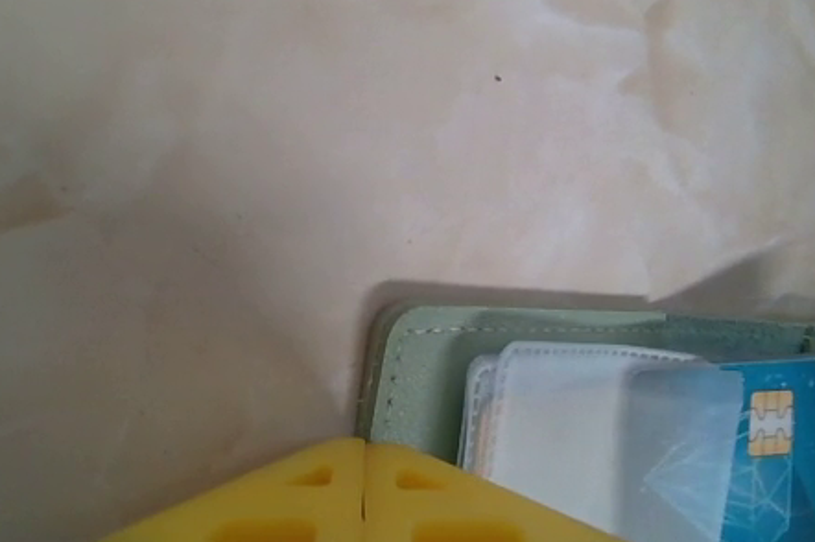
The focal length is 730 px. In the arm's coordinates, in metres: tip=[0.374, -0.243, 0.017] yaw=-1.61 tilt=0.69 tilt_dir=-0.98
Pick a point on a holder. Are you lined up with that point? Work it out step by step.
Holder: at (426, 353)
Where the gripper would land if lowered straight down: (353, 472)
Gap right in the picture ≈ 0.009 m
Gap up in the picture ≈ 0.015 m
Picture right, in the arm's axes = (cos(yaw), sin(yaw)) = (cos(-1.61), sin(-1.61)) = (-0.039, -0.999)
Picture up, in the arm's axes = (-sin(yaw), cos(yaw)) = (0.999, -0.039)
Move = gap right · picture right + gap up · picture up = 0.009 · (-0.039, -0.999) + 0.015 · (0.999, -0.039) = (0.015, -0.010) m
Goal = tip + move = (0.374, -0.243) + (0.015, -0.010) = (0.389, -0.253) m
Distance to move = √(0.015² + (-0.010)²) = 0.018 m
Lined up (within 0.02 m)? 0.018 < 0.02, so yes
